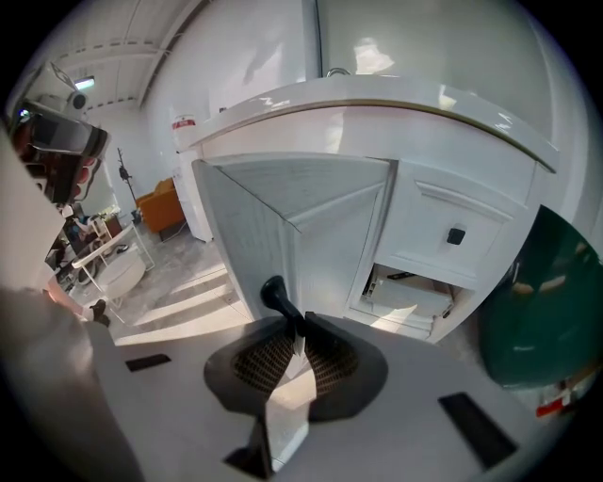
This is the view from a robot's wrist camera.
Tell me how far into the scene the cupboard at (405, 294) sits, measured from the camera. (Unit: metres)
0.349 metres
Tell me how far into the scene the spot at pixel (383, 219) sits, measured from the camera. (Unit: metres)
0.260 metres
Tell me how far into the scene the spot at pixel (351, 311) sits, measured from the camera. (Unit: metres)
0.481 metres
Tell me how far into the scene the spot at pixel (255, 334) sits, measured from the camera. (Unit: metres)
0.073 metres
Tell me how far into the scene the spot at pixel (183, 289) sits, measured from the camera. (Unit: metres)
0.745 metres
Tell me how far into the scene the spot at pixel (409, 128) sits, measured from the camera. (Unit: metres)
0.158 metres
